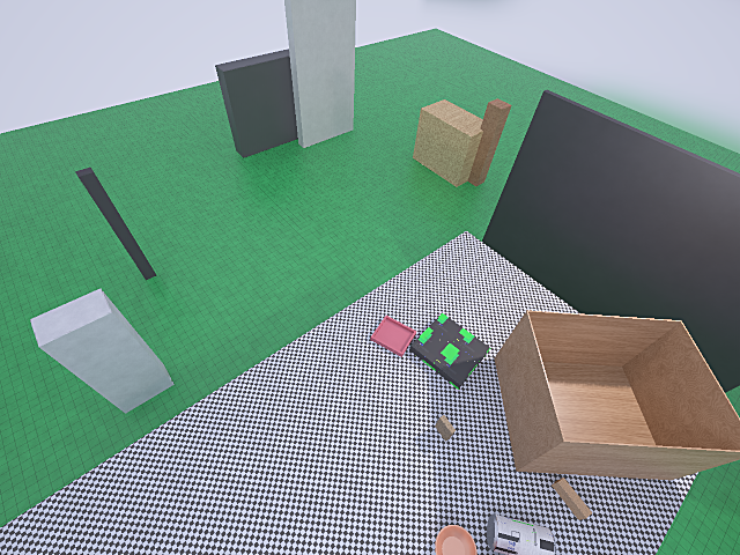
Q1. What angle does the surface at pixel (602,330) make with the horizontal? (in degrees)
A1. 90

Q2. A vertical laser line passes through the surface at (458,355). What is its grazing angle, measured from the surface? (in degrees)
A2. 90

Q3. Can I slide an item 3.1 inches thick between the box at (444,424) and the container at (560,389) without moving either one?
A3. Yep

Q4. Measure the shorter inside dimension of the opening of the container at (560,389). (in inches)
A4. 11.6

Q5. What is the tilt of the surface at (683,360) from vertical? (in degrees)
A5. 0

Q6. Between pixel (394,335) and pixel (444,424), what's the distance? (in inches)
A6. 11.8

